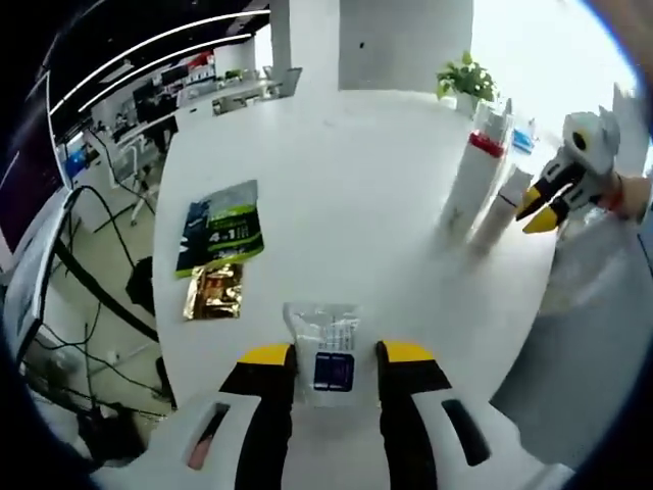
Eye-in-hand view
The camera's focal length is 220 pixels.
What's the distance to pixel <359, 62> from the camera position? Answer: 92.8 in
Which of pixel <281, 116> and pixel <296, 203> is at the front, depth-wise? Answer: Pixel <296, 203>
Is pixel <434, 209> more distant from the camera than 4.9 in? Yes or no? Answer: Yes
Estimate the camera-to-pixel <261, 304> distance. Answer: 7.4 in
